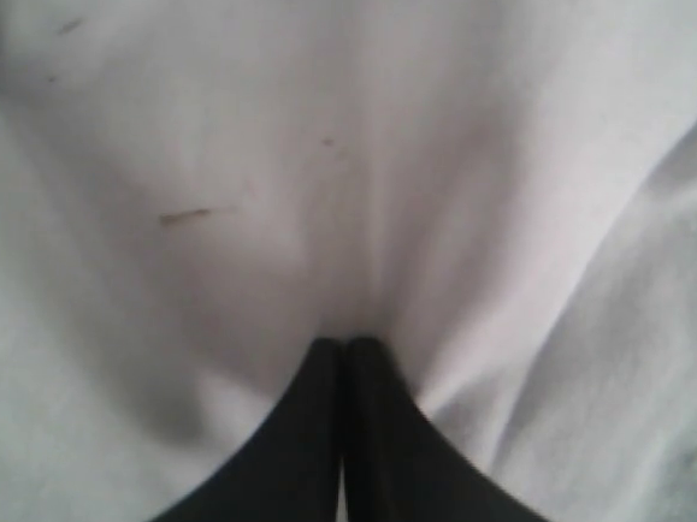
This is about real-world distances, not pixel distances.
> How long would a straight line from the spot at x=491, y=314 to the spot at x=511, y=100 be?
~1.5 inches
> What's the camera's distance to the spot at x=491, y=314?
~4.2 inches
> Can you tell if the spot at x=431, y=449 is closer to the camera than the spot at x=111, y=140?
yes
> Depth-wise, the spot at x=511, y=100 or the spot at x=148, y=419: which comes first?
the spot at x=511, y=100
> Could you estimate how far the spot at x=562, y=83 is from the camera?
~3.6 inches
> Say whether the spot at x=579, y=387 is located less than 2.1 inches from the camera that shot this.
no
